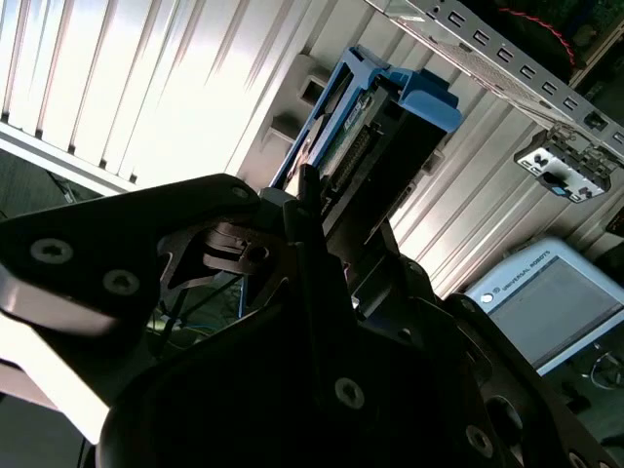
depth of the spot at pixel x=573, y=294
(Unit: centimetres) It's 55.7 centimetres away.
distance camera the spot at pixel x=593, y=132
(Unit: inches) Roughly 11.6 inches.
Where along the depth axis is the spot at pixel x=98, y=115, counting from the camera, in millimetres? Maybe 459 millimetres.
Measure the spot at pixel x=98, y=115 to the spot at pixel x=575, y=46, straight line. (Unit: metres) ~0.538 metres
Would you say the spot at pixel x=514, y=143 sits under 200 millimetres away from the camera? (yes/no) no
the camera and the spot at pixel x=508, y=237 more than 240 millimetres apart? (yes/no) yes
